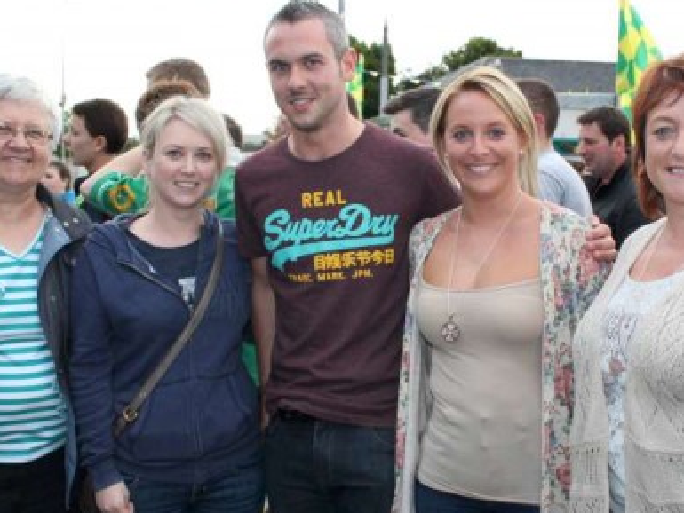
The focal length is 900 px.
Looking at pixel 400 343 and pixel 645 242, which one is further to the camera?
pixel 400 343

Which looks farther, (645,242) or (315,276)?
(315,276)

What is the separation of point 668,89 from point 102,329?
1729 millimetres

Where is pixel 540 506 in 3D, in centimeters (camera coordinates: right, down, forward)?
(55, 69, 243)

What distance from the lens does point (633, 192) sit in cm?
565

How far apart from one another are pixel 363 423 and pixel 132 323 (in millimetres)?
759

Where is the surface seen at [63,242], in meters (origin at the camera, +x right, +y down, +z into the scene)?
(-0.86, -0.04, 2.80)

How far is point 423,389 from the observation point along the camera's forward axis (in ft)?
8.82

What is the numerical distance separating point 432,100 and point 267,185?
308cm

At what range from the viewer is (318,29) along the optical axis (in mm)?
2863

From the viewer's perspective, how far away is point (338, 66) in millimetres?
2906

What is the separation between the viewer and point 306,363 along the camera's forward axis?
278 centimetres

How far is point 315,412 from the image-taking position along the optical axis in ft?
8.96

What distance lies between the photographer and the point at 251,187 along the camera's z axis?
2.95 meters

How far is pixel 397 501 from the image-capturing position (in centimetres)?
265

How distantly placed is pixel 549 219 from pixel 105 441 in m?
1.46

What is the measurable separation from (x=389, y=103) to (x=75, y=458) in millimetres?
3880

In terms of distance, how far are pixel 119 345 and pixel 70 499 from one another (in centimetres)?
51

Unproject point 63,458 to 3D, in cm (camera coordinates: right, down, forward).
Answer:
(-87, 64, 283)

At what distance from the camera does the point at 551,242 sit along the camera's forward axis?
2528mm
